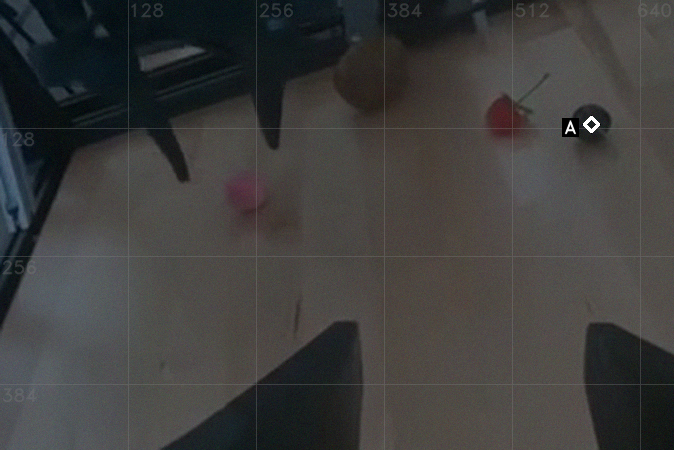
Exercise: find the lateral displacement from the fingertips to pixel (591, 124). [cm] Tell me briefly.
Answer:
For pixel (591, 124): 10.3 centimeters to the right.
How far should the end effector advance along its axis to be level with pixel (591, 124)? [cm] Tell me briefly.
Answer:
About 31.9 centimeters along the axis.
